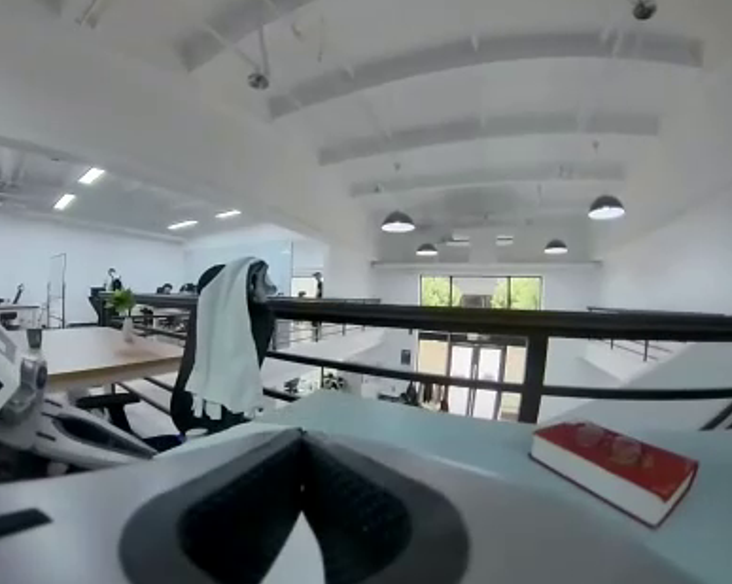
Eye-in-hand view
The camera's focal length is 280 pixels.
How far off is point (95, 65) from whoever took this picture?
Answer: The camera is 149.7 centimeters from point (95, 65).
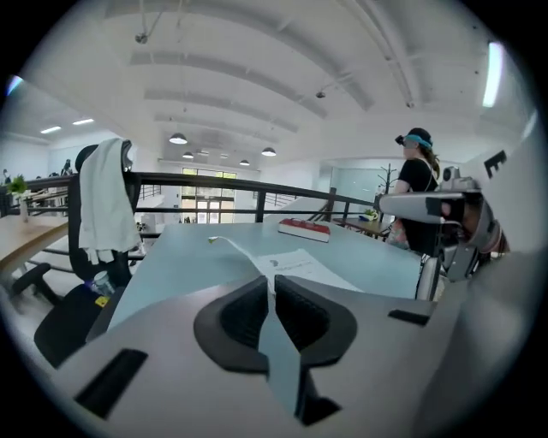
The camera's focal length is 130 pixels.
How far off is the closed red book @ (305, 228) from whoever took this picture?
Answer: The camera is 65.7 centimeters from the closed red book @ (305, 228).
